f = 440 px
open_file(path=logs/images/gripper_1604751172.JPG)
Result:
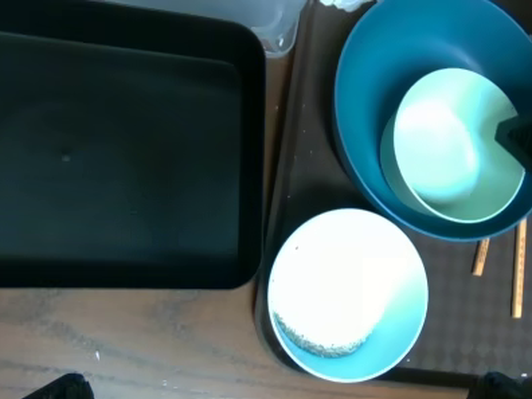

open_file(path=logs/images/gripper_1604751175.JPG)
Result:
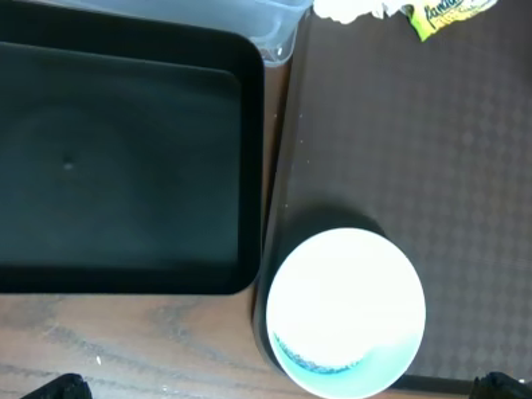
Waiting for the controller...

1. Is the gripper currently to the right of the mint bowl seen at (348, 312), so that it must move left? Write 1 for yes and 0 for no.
0
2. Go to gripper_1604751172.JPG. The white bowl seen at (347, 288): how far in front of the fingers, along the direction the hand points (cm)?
Something like 21.9cm.
